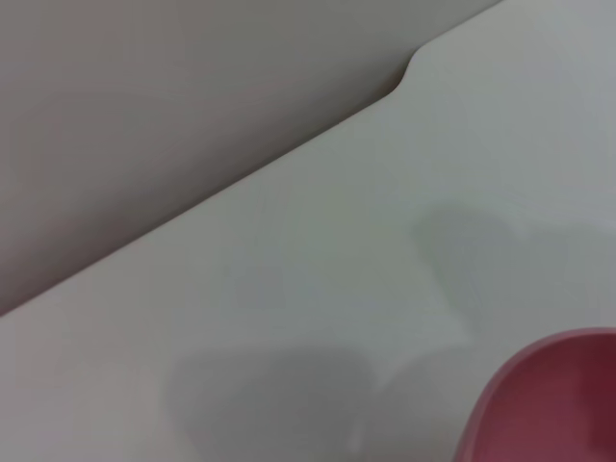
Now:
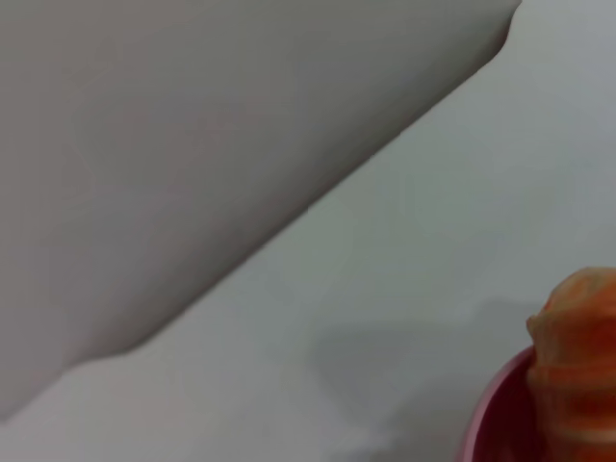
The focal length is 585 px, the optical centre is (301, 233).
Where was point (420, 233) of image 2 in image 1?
[295, 250]
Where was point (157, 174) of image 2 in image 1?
[19, 146]
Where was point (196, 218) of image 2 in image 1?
[60, 203]
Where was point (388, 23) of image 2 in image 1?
[291, 39]
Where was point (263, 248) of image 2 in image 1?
[131, 245]
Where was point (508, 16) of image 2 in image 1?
[406, 60]
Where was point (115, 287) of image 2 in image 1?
out of view
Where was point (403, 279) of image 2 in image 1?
[272, 294]
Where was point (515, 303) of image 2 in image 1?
[374, 329]
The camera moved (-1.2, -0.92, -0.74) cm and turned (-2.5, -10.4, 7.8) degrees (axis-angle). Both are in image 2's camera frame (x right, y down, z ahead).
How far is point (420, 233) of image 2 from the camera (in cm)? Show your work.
Same point in image 1: (295, 250)
Lens distortion: small
Corrected for the turn = (295, 250) rotated by (2.5, 10.4, -7.8) degrees = (403, 218)
Shift in x = 403 - 420 = -17 px
Pixels from centre = 403 - 301 = 102 px
Depth = (focal length · move right - pixels from centre · move ahead) / shift = (585 · (-1.2) - 102 · (-0.74)) / (-17) = (-702 - (-75.48)) / (-17) = -626.52 / (-17) = 36.9 cm
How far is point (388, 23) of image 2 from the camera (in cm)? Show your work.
Same point in image 1: (291, 39)
Lens distortion: small
Corrected for the turn = (291, 39) rotated by (2.5, 10.4, -7.8) degrees = (370, 4)
Shift in y = 4 - 23 = -19 px
Pixels from centre = 4 - 233 = -229 px
Depth = (focal length · move down - pixels from centre · move ahead) / shift = (585 · (-0.92) - (-229) · (-0.74)) / (-19) = (-538.2 - 169.46) / (-19) = -707.66 / (-19) = 37.2 cm
